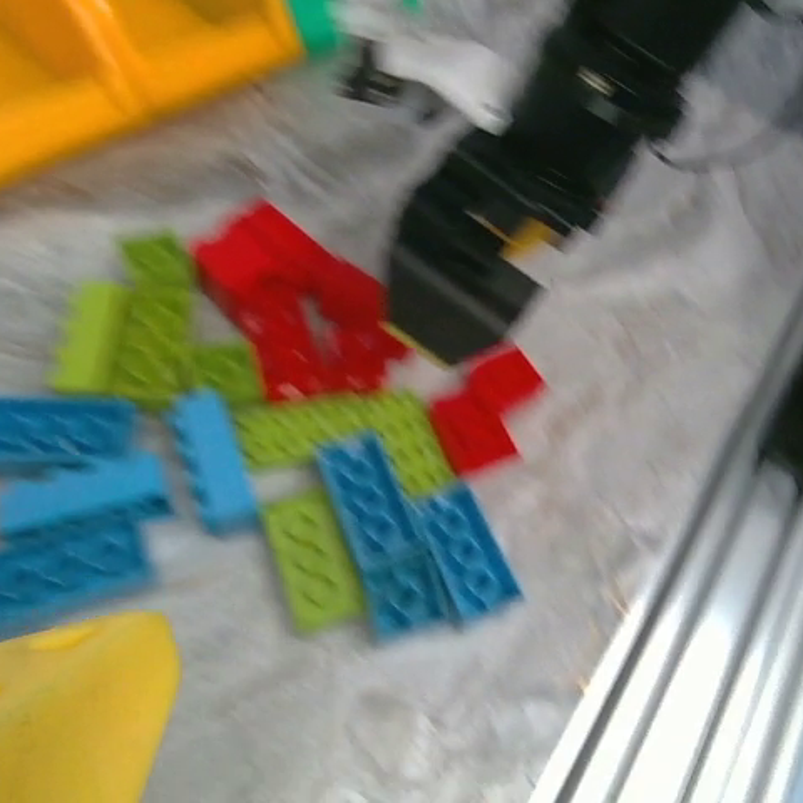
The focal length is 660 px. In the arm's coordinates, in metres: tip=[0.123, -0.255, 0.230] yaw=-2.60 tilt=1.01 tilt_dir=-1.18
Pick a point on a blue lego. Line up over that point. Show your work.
Blue lego: pixel (20, 434)
Where the gripper would land: (383, 746)
Error right in the image ~ -0.173 m
Error up in the image ~ 0.119 m
Image right, in the arm's axes = (cos(yaw), sin(yaw)) = (cos(-2.60), sin(-2.60)) = (-0.857, -0.516)
Image up, in the arm's axes = (-sin(yaw), cos(yaw)) = (0.516, -0.857)
Move = error right * image right + error up * image up = -0.173 * (-0.857, -0.516) + 0.119 * (0.516, -0.857) = (0.210, -0.013) m
Target = tip + move = (0.123, -0.255) + (0.210, -0.013) = (0.333, -0.268) m
Distance to move = sqrt(0.210**2 + (-0.013)**2) = 0.210 m
Lined up to begin with (within 0.02 m)? 0.210 >= 0.02, so no
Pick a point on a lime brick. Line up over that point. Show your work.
Lime brick: pixel (322, 584)
Where the gripper would land: (383, 746)
Error right in the image ~ -0.034 m
Error up in the image ~ 0.065 m
Image right, in the arm's axes = (cos(yaw), sin(yaw)) = (cos(-2.60), sin(-2.60)) = (-0.857, -0.516)
Image up, in the arm's axes = (-sin(yaw), cos(yaw)) = (0.516, -0.857)
Move = error right * image right + error up * image up = -0.034 * (-0.857, -0.516) + 0.065 * (0.516, -0.857) = (0.063, -0.038) m
Target = tip + move = (0.123, -0.255) + (0.063, -0.038) = (0.186, -0.293) m
Distance to move = sqrt(0.063**2 + (-0.038)**2) = 0.074 m
Lined up to begin with (within 0.02 m)? 0.074 >= 0.02, so no
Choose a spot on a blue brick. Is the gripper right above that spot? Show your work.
Blue brick: pixel (206, 442)
Where the gripper would land: (383, 746)
Error right in the image ~ -0.092 m
Error up in the image ~ 0.120 m
Image right, in the arm's axes = (cos(yaw), sin(yaw)) = (cos(-2.60), sin(-2.60)) = (-0.857, -0.516)
Image up, in the arm's axes = (-sin(yaw), cos(yaw)) = (0.516, -0.857)
Move = error right * image right + error up * image up = -0.092 * (-0.857, -0.516) + 0.120 * (0.516, -0.857) = (0.141, -0.055) m
Target = tip + move = (0.123, -0.255) + (0.141, -0.055) = (0.264, -0.310) m
Distance to move = sqrt(0.141**2 + (-0.055)**2) = 0.151 m
Lined up (within 0.02 m)? 0.151 >= 0.02, so no
